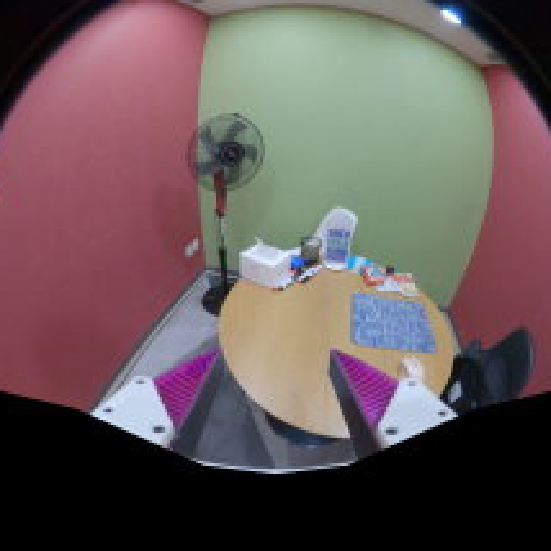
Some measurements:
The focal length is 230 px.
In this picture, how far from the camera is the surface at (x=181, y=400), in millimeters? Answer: 92
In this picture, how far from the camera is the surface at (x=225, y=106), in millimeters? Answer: 1265
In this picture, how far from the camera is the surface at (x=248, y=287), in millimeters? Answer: 788
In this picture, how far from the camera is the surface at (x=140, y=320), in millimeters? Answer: 1301
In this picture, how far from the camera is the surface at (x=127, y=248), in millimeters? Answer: 1095
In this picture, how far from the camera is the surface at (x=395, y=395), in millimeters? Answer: 85
